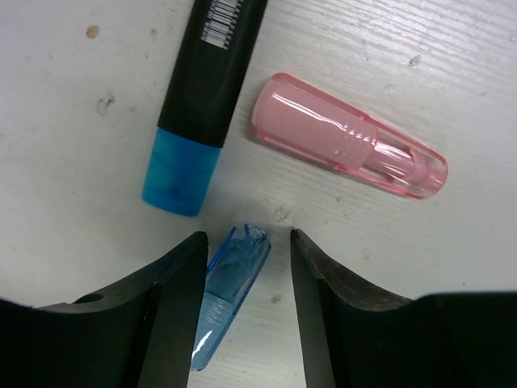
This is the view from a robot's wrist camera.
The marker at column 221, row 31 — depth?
Estimated at 11 cm.
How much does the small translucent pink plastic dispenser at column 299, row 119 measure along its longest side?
My estimate is 8 cm.
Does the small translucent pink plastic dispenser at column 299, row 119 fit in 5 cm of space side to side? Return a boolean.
True
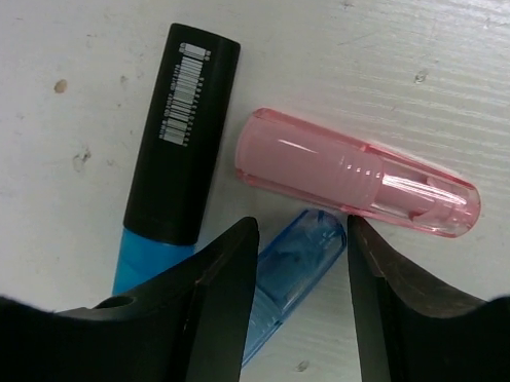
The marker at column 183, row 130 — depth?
Estimated at 13 cm.
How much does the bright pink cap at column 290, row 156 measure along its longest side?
My estimate is 8 cm.
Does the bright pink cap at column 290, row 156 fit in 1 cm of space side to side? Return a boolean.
False
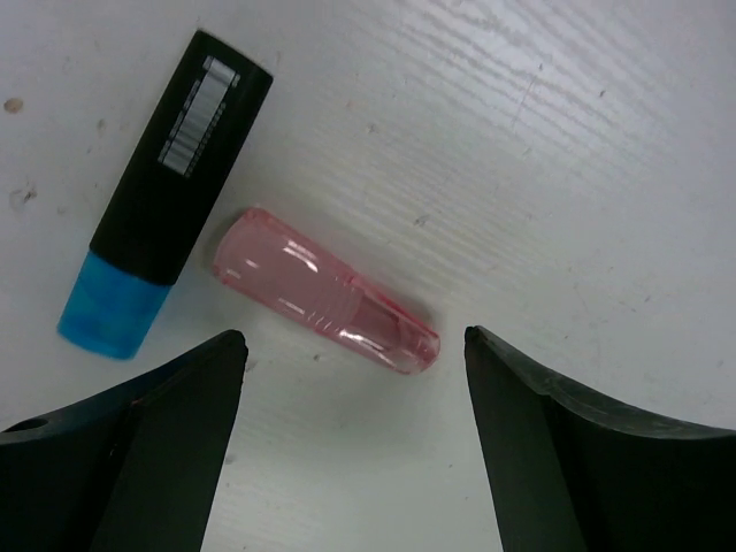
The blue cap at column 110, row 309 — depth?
Estimated at 14 cm.
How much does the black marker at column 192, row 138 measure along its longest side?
My estimate is 10 cm.
